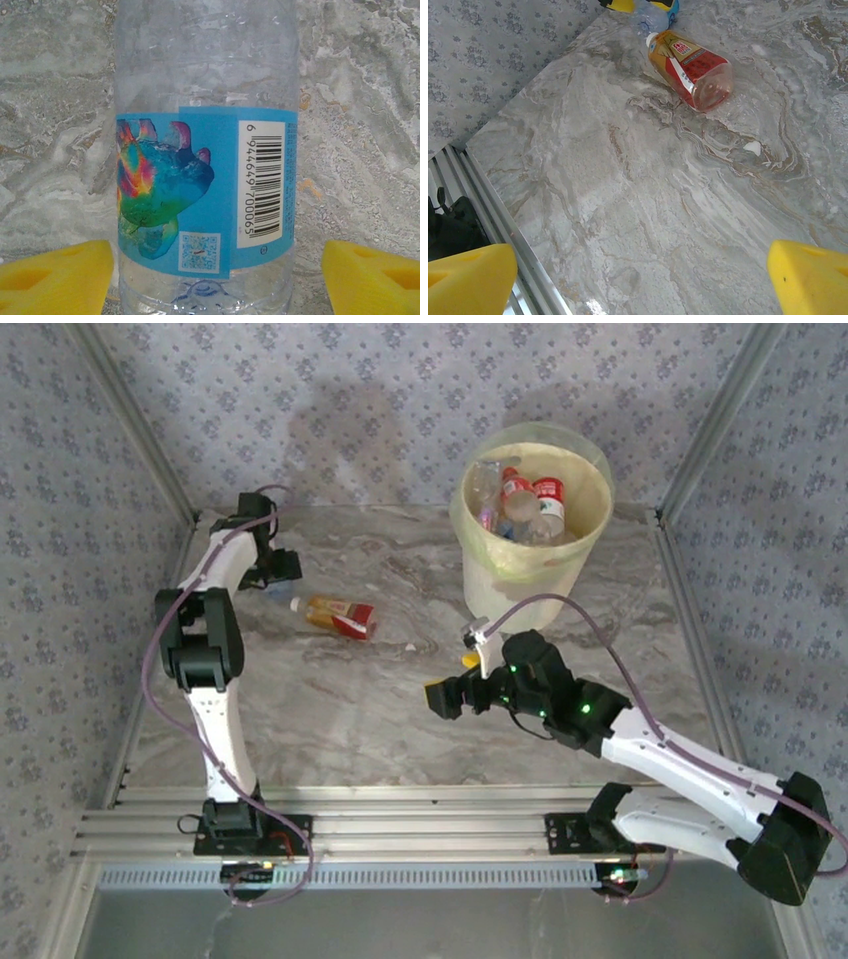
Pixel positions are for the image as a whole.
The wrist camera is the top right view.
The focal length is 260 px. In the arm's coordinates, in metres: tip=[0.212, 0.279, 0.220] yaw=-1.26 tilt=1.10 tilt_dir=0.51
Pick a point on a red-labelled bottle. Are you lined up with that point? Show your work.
Red-labelled bottle: at (691, 65)
Spot straight below the gripper: (718, 307)
Error right in the image ≈ 0.026 m (measured parallel to the ground, though from here the point appears left of the landing spot)
Error up in the image ≈ 0.268 m
Image right, in the arm's axes = (cos(yaw), sin(yaw)) = (cos(-1.26), sin(-1.26)) = (0.306, -0.952)
Image up, in the arm's axes = (-sin(yaw), cos(yaw)) = (0.952, 0.306)
Move = error right × image right + error up × image up = 0.026 × (0.306, -0.952) + 0.268 × (0.952, 0.306) = (0.263, 0.057) m
New position = tip + move = (0.212, 0.279) + (0.263, 0.057) = (0.475, 0.336) m
Length of the move = √(0.263² + 0.057²) = 0.269 m
Lined up (within 0.02 m)? 0.269 ≥ 0.02, so no
